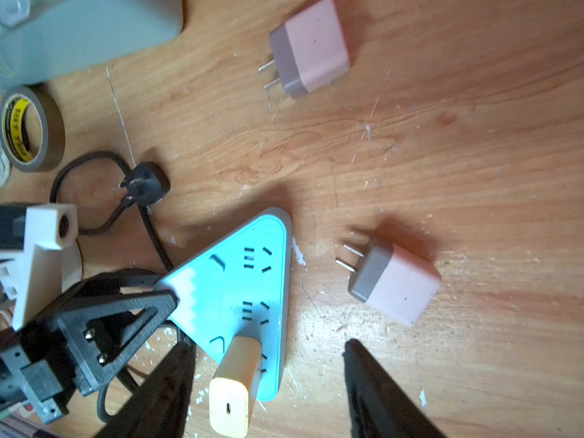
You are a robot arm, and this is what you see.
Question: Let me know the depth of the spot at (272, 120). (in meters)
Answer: ~0.201 meters

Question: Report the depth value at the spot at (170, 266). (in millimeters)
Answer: ~256 millimeters

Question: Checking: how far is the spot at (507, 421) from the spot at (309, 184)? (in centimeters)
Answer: ~20.5 centimeters

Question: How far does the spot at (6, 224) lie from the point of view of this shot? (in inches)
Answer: ~6.2 inches

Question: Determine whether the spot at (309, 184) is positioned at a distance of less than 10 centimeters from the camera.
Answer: Nope

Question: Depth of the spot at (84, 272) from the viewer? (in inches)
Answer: ~12.3 inches

